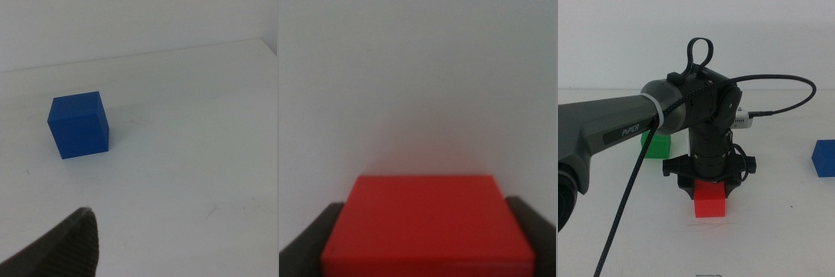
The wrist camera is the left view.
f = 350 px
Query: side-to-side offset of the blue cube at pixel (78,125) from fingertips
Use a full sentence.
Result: The horizontal offset in the image from the tool tip to the blue cube at pixel (78,125) is 116 mm left.
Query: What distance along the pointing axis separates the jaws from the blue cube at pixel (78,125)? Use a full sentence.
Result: To be level with the blue cube at pixel (78,125), the gripper must still advance 244 mm.
